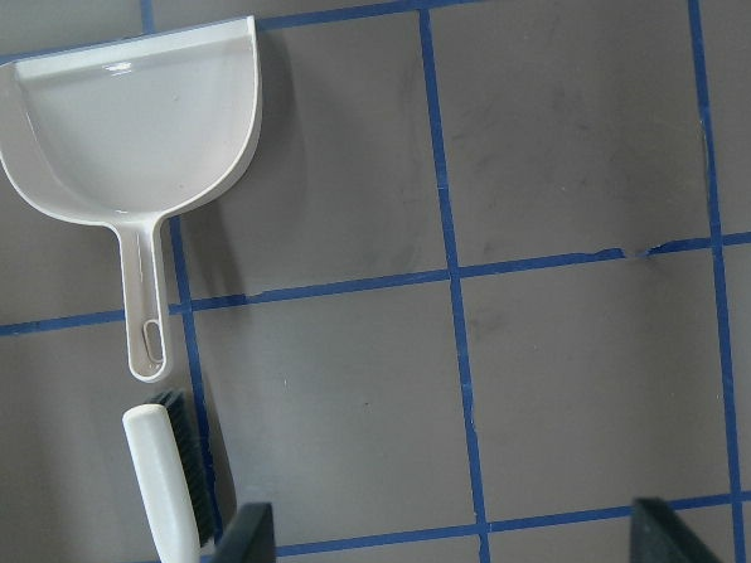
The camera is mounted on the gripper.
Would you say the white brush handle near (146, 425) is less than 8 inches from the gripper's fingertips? nope
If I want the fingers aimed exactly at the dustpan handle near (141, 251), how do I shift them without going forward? 8.9 inches left, 2.8 inches up
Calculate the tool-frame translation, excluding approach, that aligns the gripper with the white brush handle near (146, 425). 8.9 inches left, 2.9 inches down
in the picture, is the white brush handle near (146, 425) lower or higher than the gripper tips higher
